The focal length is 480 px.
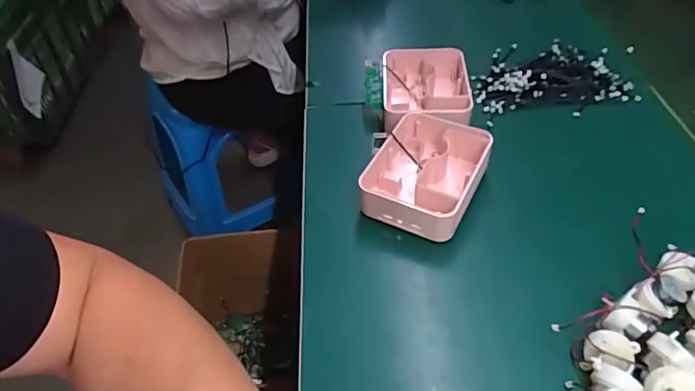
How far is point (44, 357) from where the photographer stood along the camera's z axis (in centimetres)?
30.1

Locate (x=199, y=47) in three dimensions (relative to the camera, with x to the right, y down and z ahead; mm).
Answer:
(-249, -249, 810)

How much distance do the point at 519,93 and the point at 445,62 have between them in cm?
9.8

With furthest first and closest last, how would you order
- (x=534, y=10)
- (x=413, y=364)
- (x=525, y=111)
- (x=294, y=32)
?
(x=294, y=32), (x=534, y=10), (x=525, y=111), (x=413, y=364)

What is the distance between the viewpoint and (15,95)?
4.332ft

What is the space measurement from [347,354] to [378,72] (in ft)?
1.096

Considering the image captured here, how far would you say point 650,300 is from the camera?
0.378 m

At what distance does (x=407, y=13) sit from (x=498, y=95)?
14.13 inches

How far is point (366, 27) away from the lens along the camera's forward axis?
893 mm

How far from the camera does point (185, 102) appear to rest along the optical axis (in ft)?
3.395

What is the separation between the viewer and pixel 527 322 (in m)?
0.407

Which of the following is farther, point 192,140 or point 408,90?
point 192,140

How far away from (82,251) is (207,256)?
70.2 centimetres

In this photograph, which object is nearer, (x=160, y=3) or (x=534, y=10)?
(x=160, y=3)

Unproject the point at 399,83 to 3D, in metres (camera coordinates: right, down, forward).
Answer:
(0.065, -0.140, 0.601)

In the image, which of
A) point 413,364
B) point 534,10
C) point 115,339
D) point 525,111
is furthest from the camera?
point 534,10

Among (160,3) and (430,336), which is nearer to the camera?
(430,336)

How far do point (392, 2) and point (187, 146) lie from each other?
57.2cm

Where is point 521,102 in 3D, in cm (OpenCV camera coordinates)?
(21.2, -11.3, 58.6)

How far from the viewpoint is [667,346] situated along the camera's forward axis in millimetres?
347

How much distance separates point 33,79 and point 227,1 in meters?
0.939

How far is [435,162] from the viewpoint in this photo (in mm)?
474

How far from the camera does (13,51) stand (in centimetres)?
124.5
